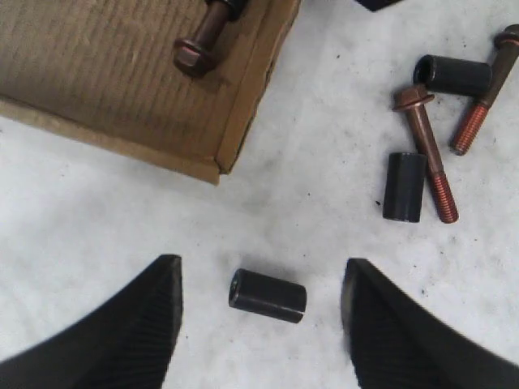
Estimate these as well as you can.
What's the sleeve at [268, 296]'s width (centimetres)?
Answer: 1.7 centimetres
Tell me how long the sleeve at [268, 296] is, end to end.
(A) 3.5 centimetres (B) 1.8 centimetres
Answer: A
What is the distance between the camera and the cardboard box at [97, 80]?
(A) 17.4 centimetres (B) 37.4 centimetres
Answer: A
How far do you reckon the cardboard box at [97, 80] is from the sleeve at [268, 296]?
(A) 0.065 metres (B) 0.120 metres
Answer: B
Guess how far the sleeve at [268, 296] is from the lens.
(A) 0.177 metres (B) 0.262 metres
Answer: A
